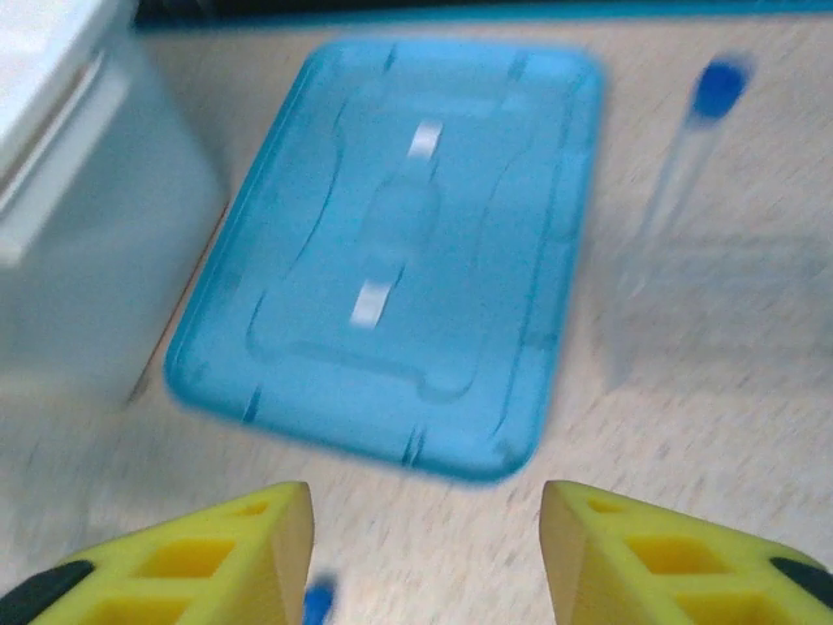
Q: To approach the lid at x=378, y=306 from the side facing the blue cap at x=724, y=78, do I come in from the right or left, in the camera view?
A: right
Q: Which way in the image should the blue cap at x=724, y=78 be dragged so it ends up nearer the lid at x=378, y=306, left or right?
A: left
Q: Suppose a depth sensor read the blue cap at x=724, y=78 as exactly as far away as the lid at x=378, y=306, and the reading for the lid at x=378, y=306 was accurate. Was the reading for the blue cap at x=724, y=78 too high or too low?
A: too high
